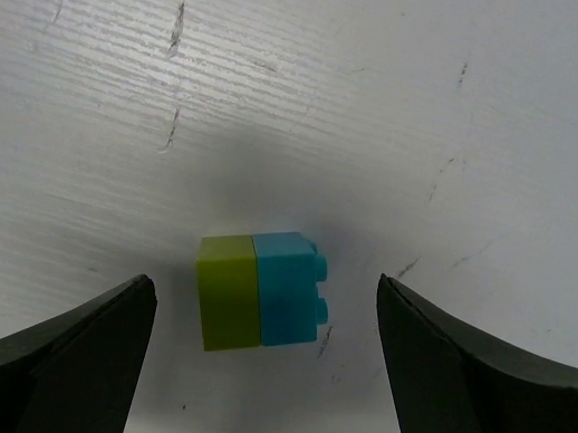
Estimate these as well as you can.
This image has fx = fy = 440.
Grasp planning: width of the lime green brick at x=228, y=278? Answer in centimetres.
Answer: 1.8
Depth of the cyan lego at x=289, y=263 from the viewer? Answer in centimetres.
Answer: 14.0
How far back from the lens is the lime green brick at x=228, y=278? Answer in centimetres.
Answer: 13.8
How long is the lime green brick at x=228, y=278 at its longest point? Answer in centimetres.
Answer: 4.0
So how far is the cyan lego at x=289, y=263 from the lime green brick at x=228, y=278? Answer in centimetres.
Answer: 2.0
